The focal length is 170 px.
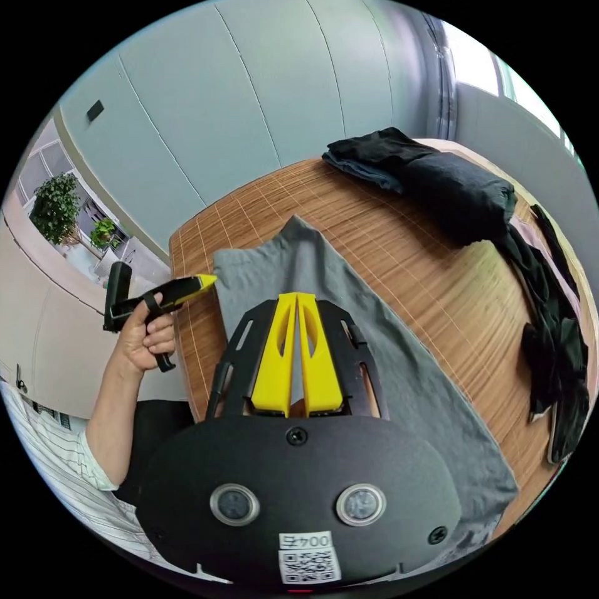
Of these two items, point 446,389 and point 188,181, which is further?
point 188,181

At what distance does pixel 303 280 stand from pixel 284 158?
1140 mm

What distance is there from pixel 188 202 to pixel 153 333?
3.542 feet

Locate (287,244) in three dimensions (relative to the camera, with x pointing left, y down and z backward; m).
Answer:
(0.024, -0.109, -0.340)

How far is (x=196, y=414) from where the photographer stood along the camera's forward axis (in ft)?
0.759

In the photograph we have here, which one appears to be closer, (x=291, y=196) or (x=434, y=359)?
(x=434, y=359)

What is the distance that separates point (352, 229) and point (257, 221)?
23.2 cm

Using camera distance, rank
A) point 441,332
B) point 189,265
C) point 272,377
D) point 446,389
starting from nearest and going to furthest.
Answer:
point 272,377, point 446,389, point 441,332, point 189,265

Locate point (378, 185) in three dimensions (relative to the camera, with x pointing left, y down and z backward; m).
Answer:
(-0.219, -0.319, -0.399)

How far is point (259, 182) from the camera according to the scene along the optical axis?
1.558 ft

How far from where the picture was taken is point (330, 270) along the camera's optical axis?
30.1 centimetres

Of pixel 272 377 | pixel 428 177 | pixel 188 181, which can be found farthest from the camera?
pixel 188 181

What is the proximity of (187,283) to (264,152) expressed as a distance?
3.676 ft

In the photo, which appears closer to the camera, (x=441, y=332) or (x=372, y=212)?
(x=441, y=332)

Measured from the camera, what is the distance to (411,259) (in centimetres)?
28.5

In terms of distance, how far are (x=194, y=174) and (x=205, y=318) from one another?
3.414ft

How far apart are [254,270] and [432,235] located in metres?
0.384

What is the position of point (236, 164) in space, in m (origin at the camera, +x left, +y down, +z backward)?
(0.398, -0.853, -0.877)

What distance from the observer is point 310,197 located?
415 mm

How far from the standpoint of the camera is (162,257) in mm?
1062

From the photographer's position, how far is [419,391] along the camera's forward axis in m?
0.184

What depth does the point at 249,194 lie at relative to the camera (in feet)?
1.509

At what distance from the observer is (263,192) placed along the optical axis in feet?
1.485
